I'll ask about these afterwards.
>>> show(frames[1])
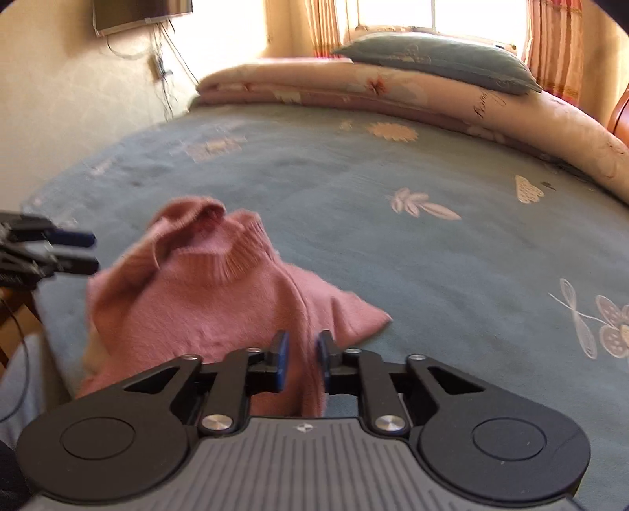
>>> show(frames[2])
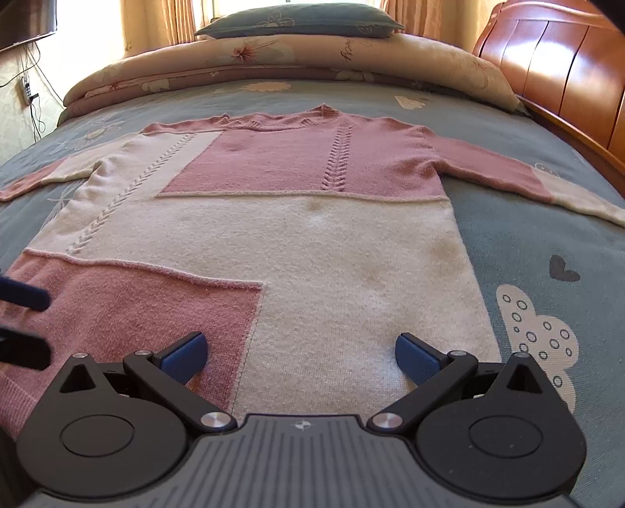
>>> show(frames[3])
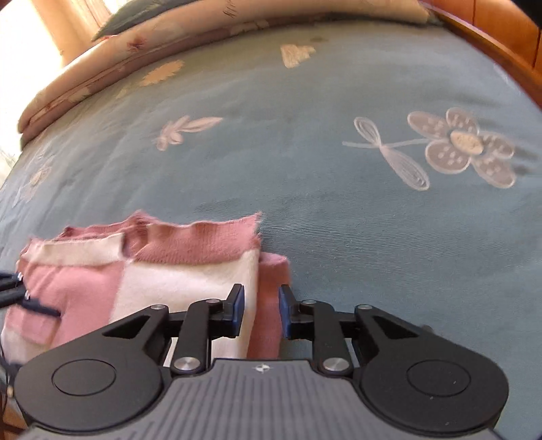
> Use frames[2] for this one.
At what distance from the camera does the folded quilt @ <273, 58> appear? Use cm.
73.0
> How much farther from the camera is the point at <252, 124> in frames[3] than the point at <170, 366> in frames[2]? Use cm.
25.1
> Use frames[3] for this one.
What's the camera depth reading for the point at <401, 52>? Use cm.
39.4
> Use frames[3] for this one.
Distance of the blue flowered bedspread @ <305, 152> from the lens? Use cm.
29.4
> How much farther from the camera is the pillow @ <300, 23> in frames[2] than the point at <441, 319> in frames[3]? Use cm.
52.5
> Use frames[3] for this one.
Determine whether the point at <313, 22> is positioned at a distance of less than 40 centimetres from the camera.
no
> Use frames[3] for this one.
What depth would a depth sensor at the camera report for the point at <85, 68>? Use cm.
63.7
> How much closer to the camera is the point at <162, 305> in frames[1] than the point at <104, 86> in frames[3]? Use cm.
56.2
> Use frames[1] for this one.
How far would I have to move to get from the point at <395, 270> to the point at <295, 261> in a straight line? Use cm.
12.2
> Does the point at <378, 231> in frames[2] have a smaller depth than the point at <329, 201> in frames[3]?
yes
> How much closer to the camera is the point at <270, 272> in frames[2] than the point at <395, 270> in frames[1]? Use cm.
15.5
